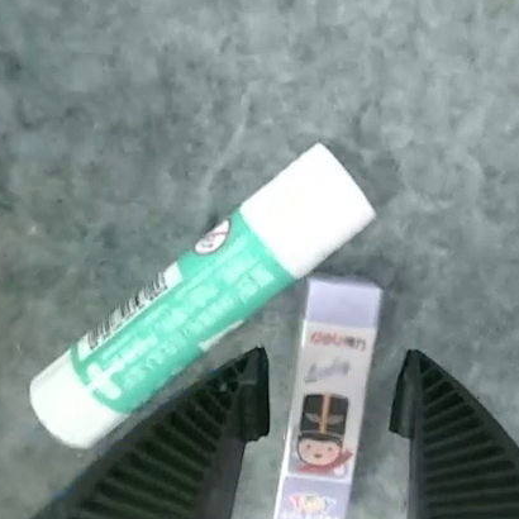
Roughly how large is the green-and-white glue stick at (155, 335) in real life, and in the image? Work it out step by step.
Physical size ~ 8.1 cm
Endpoints: (45, 425), (351, 177)
Size in pixels = sqrt((351 - 45)**2 + (425 - 177)**2) = 394 px
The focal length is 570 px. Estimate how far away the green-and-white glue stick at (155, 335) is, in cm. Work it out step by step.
Depth = focal length * physical size / size in pixels = 570 * 8.1 / 394 = 11.7 cm
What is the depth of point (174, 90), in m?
0.134
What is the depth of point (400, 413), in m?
0.121
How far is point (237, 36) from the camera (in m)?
0.134
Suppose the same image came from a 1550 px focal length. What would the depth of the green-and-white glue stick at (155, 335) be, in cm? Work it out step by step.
Depth = focal length * physical size / size in pixels = 1550 * 8.1 / 394 = 31.9 cm
